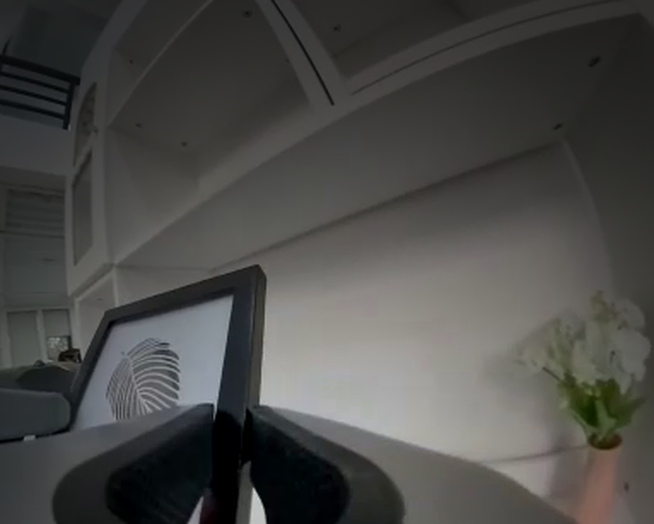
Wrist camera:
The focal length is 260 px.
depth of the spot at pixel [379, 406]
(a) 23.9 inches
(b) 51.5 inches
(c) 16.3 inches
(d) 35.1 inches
(c)
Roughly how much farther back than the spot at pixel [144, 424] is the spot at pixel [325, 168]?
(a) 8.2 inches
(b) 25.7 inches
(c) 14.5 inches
(a)
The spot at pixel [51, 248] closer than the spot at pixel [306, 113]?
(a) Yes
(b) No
(b)
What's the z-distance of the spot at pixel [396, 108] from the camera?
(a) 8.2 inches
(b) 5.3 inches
(a)
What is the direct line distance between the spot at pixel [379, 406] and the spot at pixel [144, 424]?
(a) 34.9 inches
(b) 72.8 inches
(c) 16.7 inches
(c)
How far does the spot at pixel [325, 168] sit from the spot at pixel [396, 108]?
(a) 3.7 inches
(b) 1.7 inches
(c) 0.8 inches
(a)
